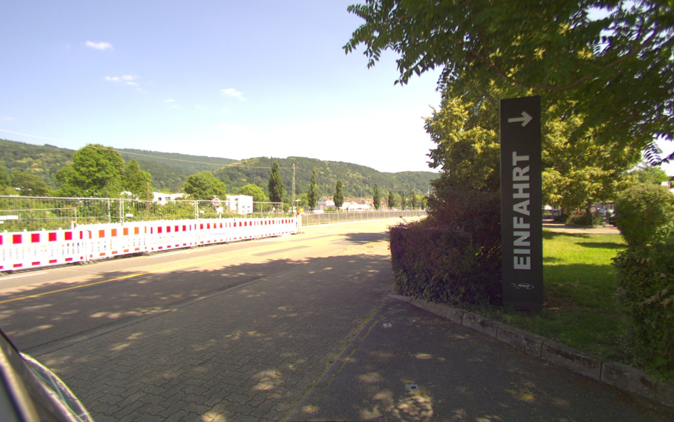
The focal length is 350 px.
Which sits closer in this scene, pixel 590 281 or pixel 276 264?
pixel 590 281

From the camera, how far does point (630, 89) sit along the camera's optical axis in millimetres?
3252

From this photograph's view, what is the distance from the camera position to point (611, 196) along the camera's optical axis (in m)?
15.1

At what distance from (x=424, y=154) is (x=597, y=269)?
11.0m

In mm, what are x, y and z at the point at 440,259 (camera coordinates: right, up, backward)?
(1494, -663, -4824)

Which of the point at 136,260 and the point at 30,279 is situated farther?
the point at 136,260

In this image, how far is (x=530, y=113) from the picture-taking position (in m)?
4.79

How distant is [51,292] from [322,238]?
13859 mm

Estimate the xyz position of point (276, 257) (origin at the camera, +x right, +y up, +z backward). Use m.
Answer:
(-1.85, -1.57, -11.76)

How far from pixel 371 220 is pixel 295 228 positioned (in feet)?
97.3

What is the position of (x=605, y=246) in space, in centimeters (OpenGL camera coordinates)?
(939, -122, -1201)

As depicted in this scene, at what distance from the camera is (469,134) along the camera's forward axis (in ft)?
49.7

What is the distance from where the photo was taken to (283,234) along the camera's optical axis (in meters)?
21.2

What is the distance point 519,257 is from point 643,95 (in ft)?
7.41

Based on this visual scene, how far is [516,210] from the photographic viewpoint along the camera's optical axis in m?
4.79

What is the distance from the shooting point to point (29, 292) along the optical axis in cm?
689

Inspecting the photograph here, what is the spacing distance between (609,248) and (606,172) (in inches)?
196

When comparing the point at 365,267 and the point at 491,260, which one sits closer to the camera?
the point at 491,260

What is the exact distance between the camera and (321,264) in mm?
9958

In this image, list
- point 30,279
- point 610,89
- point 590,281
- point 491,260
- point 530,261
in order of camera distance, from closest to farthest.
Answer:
point 610,89 < point 530,261 < point 491,260 < point 590,281 < point 30,279

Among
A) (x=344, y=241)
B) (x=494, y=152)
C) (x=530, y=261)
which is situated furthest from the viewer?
(x=344, y=241)

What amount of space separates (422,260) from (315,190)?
35.2 m

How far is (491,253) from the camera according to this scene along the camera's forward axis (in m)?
5.05
